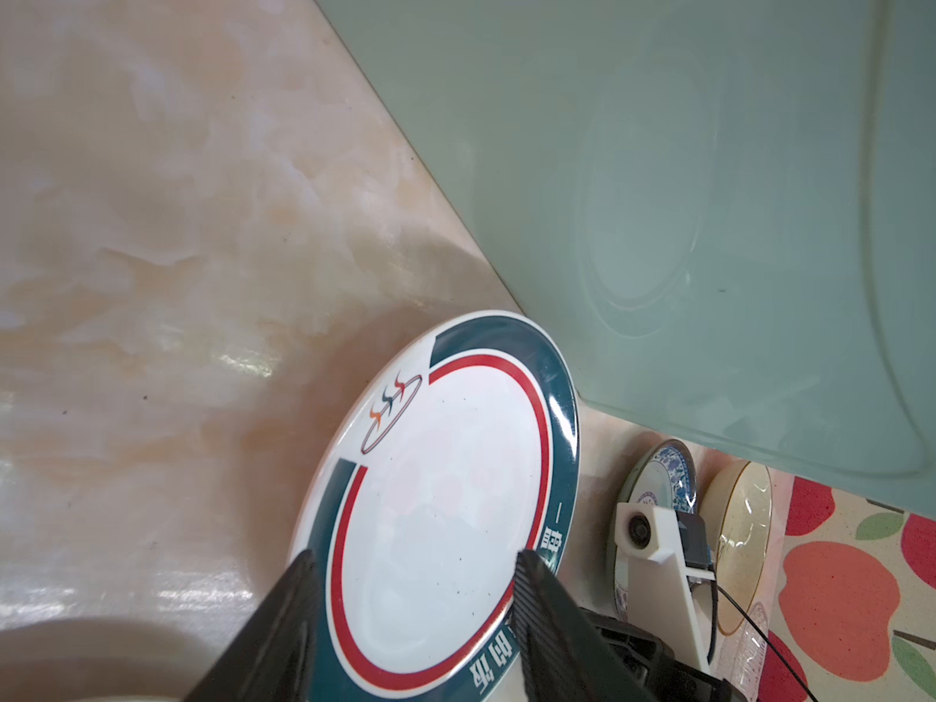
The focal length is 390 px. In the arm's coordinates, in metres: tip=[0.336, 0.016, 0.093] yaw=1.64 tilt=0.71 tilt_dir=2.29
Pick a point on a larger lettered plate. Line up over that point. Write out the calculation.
Larger lettered plate: at (448, 474)
Going straight down, the gripper lands at: (334, 496)
Error right in the image ≈ 0.068 m
Error up in the image ≈ -0.015 m (measured in the arm's xy plane; from this camera angle, the point appears above the landing spot)
Image right, in the arm's axes = (cos(yaw), sin(yaw)) = (cos(1.64), sin(1.64)) = (-0.069, 0.998)
Image up, in the arm's axes = (-sin(yaw), cos(yaw)) = (-0.998, -0.069)
Move = error right × image right + error up × image up = 0.068 × (-0.069, 0.998) + (-0.015) × (-0.998, -0.069) = (0.010, 0.069) m
Goal = tip + move = (0.336, 0.016) + (0.010, 0.069) = (0.346, 0.085) m
Length of the move = √(0.010² + 0.069²) = 0.070 m
Lined up to begin with (within 0.02 m)? 0.070 ≥ 0.02, so no
